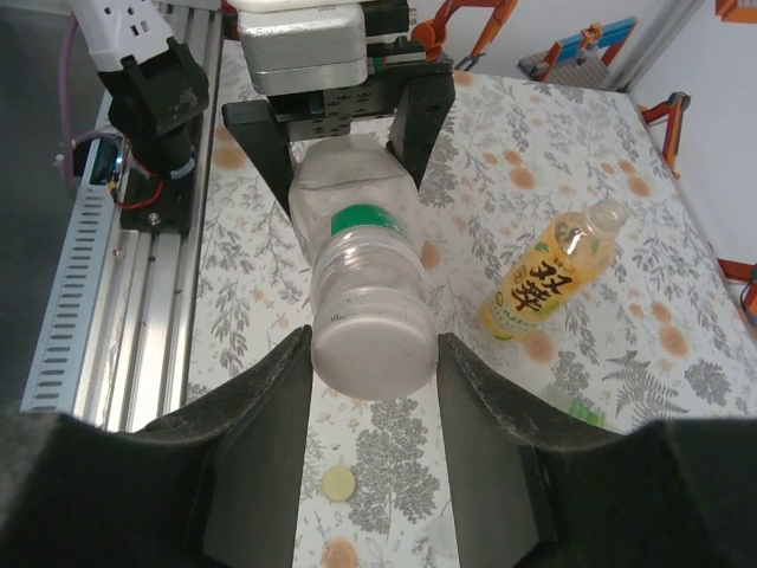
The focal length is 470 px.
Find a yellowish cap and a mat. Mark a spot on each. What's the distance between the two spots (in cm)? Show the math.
Yellowish cap: pixel (340, 482), depth ≈ 42.2 cm
Mat: pixel (532, 154), depth ≈ 70.6 cm
Gap in the image plane ≈ 46.2 cm
Depth gap = 70.6 − 42.2 = 28.4 cm
Distance = √(gap in the image plane² + depth gap²) = √(46.2² + 28.4²) = 54.2 cm
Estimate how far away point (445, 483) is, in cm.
44.1
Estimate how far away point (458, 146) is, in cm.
67.9
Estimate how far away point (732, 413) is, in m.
0.55
